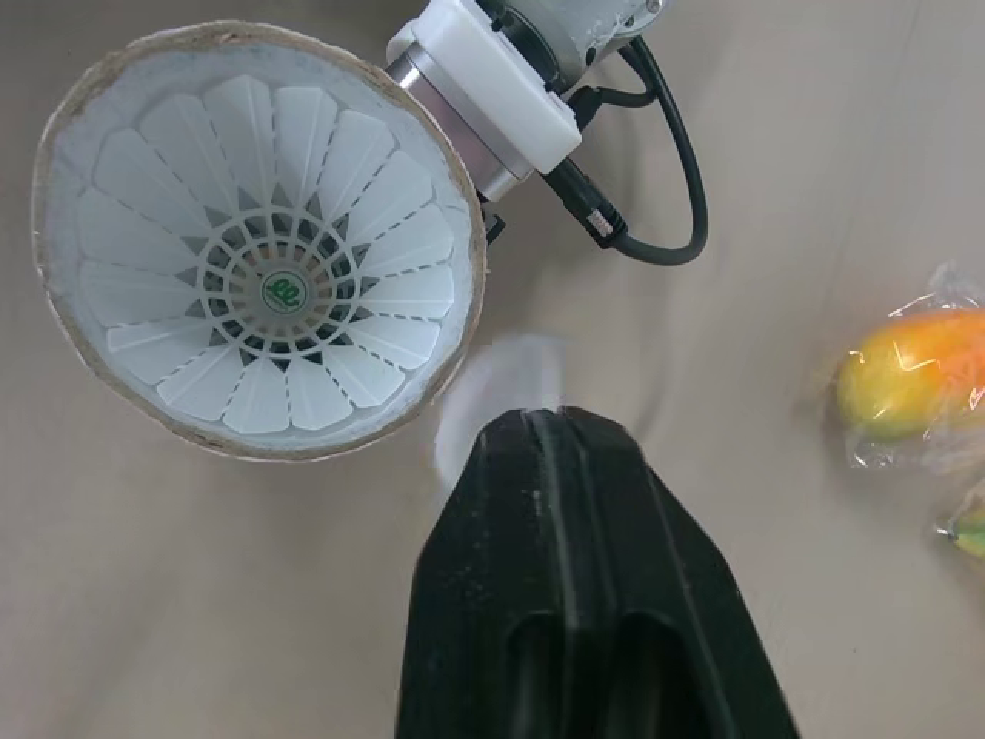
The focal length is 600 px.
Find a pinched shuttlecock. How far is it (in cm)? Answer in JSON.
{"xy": [257, 230], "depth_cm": 11.4}
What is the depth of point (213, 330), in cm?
11.3
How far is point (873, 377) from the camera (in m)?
0.300
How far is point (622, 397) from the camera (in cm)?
28.9
